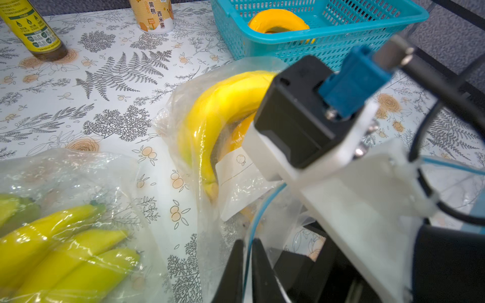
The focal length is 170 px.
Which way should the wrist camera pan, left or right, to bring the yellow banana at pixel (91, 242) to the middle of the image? left
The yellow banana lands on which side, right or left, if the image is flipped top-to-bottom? left
